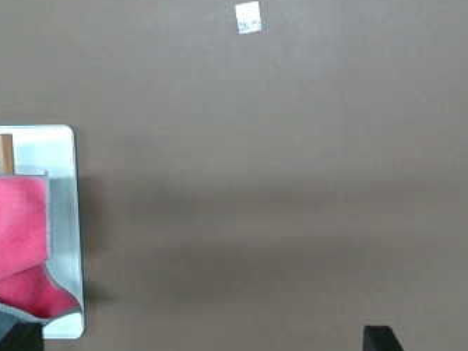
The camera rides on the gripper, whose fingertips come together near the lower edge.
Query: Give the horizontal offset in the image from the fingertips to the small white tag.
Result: Right 0.6 inches
